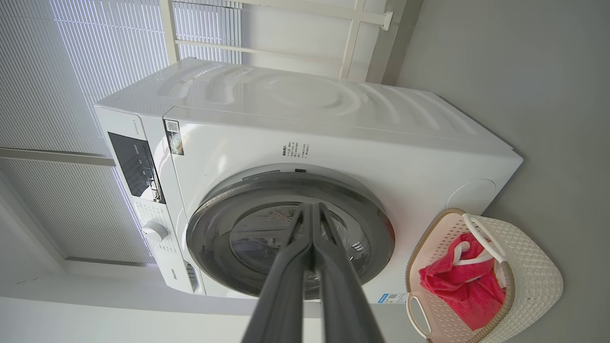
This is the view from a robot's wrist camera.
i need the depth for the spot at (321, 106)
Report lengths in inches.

around 20.9 in

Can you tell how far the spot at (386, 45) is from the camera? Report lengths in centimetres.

around 104.8 cm

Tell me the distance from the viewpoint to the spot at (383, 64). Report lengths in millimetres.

around 1069 mm

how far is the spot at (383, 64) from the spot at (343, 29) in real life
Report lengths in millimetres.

around 256 mm

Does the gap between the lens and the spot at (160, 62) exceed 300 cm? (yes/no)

no

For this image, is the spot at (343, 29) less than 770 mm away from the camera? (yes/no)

no

